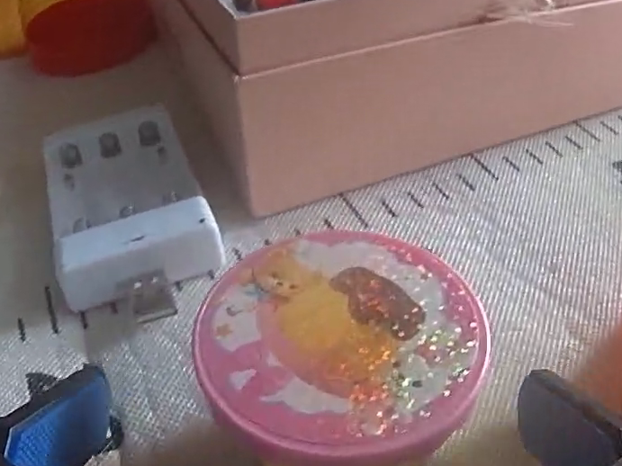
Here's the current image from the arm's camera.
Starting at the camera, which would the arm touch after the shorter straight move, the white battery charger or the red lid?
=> The white battery charger.
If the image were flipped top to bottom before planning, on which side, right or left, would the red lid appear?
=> Left.
